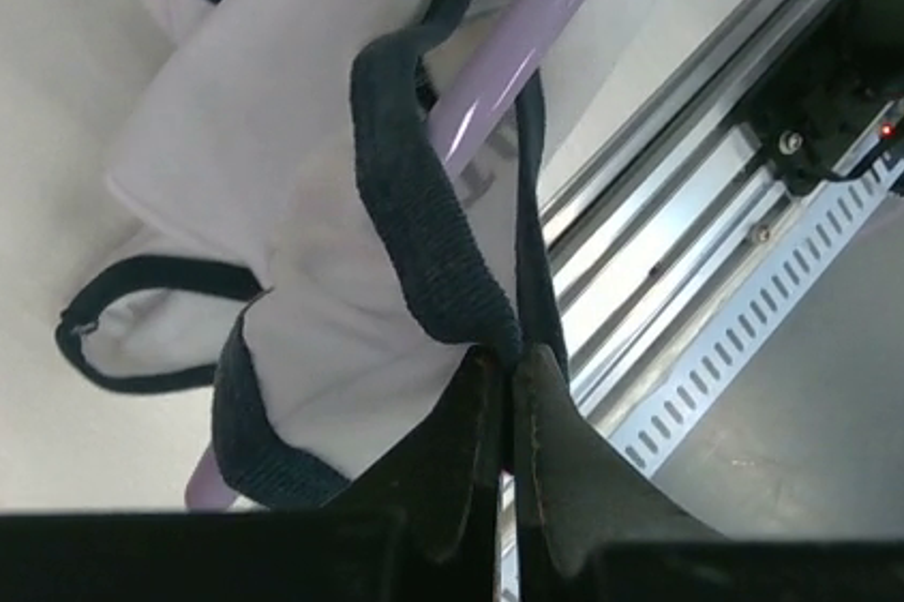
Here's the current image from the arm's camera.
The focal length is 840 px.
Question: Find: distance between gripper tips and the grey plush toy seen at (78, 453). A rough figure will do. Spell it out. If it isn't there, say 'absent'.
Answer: absent

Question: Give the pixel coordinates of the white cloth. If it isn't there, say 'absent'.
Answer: (290, 144)

